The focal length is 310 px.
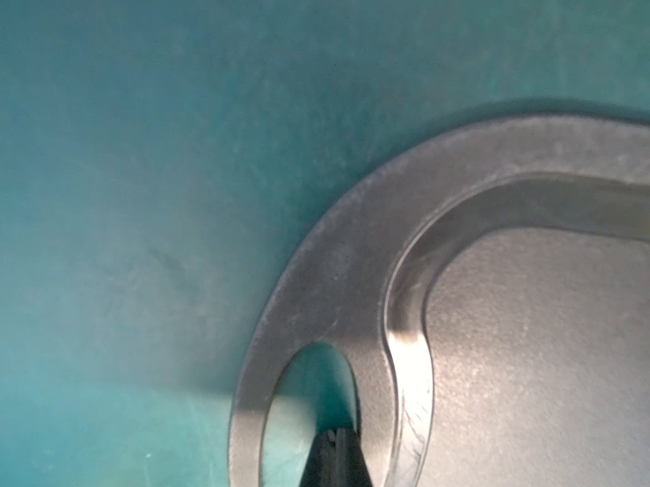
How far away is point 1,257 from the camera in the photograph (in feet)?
0.251

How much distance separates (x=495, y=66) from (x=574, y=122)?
1.9 cm

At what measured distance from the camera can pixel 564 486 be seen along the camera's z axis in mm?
95

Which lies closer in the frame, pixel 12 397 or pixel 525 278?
pixel 525 278

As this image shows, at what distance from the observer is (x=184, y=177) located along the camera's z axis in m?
0.069

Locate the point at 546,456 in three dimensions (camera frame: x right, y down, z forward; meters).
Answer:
(0.071, 0.064, 0.092)

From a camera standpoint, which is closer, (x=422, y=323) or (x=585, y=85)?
(x=585, y=85)

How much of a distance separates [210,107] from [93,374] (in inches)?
3.11

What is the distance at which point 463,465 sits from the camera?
0.309ft

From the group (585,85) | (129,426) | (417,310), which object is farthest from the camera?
(129,426)

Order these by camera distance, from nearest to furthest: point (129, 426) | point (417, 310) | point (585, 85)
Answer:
point (585, 85), point (417, 310), point (129, 426)

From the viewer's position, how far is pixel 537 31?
0.056m

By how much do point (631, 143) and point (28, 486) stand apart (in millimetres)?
196

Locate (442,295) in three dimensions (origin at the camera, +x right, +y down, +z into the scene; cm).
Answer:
(3.0, 1.2, 7.6)

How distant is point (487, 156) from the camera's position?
0.062 m

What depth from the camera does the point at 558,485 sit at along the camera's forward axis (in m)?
0.095

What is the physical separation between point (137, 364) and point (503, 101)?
11.0 cm

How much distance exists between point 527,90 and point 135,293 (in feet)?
0.324

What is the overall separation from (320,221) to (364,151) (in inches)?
0.69

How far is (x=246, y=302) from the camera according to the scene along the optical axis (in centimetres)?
8.0

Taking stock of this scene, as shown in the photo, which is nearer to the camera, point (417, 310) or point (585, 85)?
point (585, 85)

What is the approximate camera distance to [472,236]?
7.0cm

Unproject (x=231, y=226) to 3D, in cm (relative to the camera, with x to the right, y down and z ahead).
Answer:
(-2.2, -0.3, 7.2)
